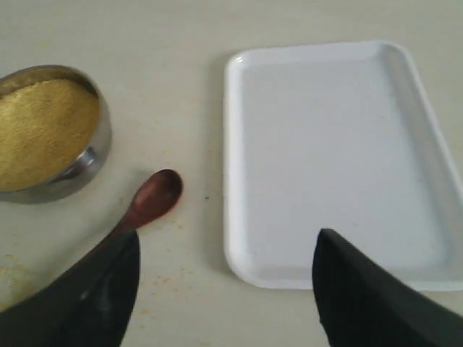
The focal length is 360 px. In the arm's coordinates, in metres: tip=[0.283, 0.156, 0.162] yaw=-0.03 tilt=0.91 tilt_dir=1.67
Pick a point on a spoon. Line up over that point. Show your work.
Spoon: at (148, 202)
Spot straight below the gripper: (260, 321)
Error right in the image: about -0.098 m
Error up in the image: about 0.098 m
Image right, in the arm's axes = (cos(yaw), sin(yaw)) = (cos(-0.03), sin(-0.03)) = (1.000, -0.030)
Image up, in the arm's axes = (-sin(yaw), cos(yaw)) = (0.030, 1.000)
Move = error right * image right + error up * image up = -0.098 * (1.000, -0.030) + 0.098 * (0.030, 1.000) = (-0.095, 0.101) m
Target = tip + move = (0.283, 0.156) + (-0.095, 0.101) = (0.188, 0.257) m
Distance to move = sqrt((-0.095)^2 + 0.101^2) = 0.139 m
Lined up already (within 0.02 m)? 0.139 >= 0.02, so no
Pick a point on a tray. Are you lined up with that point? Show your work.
Tray: at (333, 144)
Spot straight below the gripper: (260, 321)
Error right in the image: about 0.074 m
Error up in the image: about 0.154 m
Image right, in the arm's axes = (cos(yaw), sin(yaw)) = (cos(-0.03), sin(-0.03)) = (1.000, -0.030)
Image up, in the arm's axes = (-sin(yaw), cos(yaw)) = (0.030, 1.000)
Move = error right * image right + error up * image up = 0.074 * (1.000, -0.030) + 0.154 * (0.030, 1.000) = (0.079, 0.152) m
Target = tip + move = (0.283, 0.156) + (0.079, 0.152) = (0.362, 0.308) m
Distance to move = sqrt(0.079^2 + 0.152^2) = 0.171 m
Lined up (within 0.02 m)? 0.171 >= 0.02, so no
